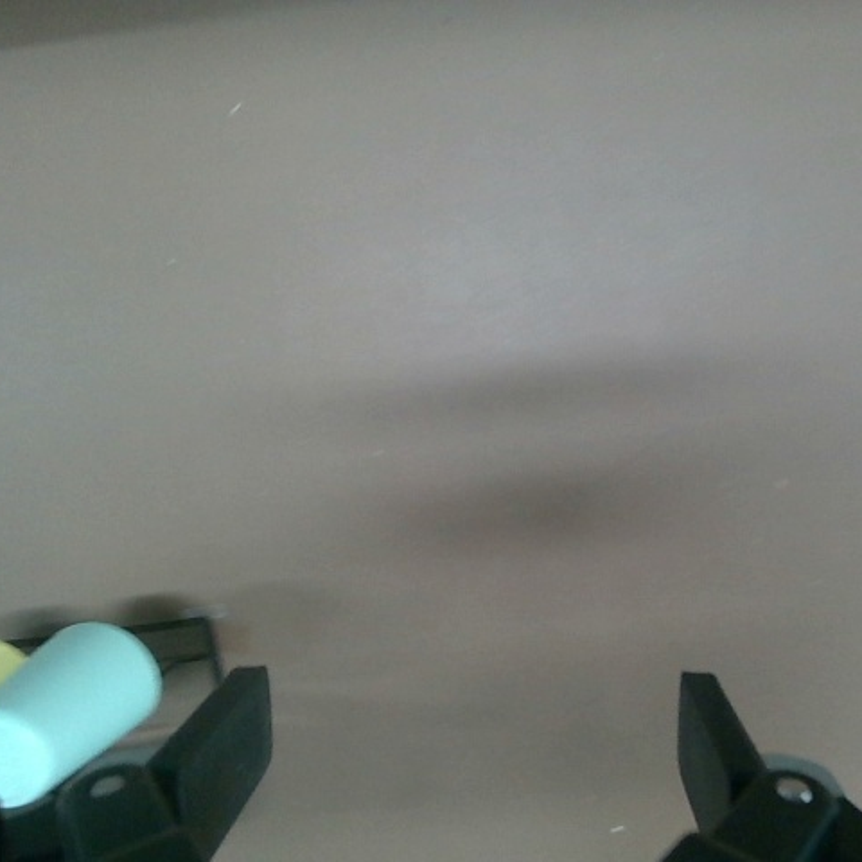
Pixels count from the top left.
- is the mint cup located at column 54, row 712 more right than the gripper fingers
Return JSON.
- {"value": false}
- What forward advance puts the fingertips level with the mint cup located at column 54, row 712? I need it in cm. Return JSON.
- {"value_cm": 20.1}
